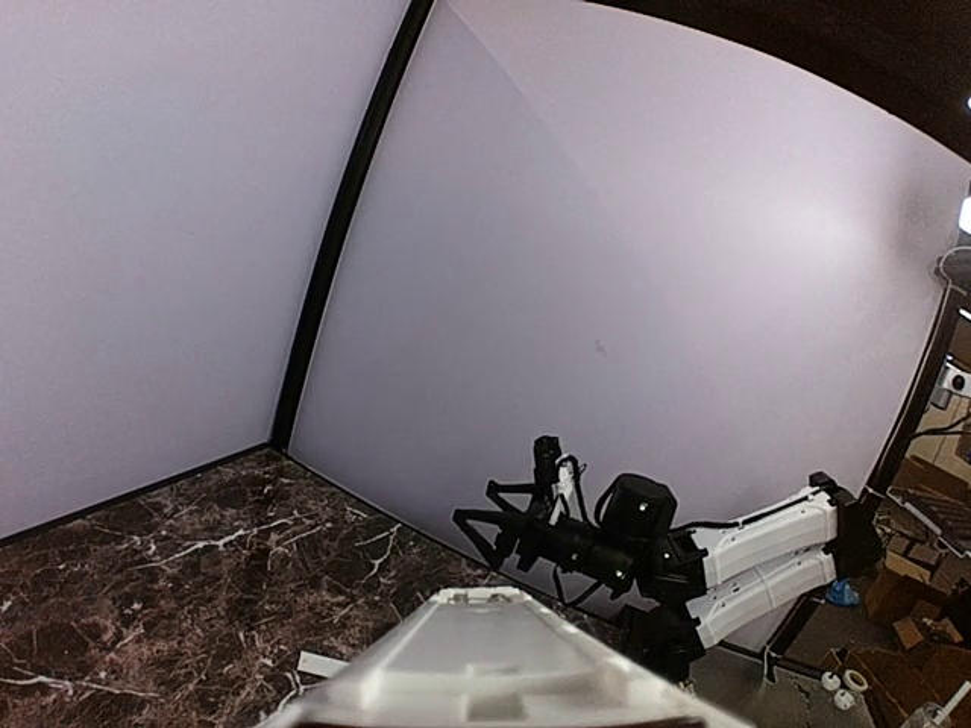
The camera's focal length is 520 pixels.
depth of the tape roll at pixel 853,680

From the lens, the tape roll at pixel 853,680 is about 67.5 cm away.

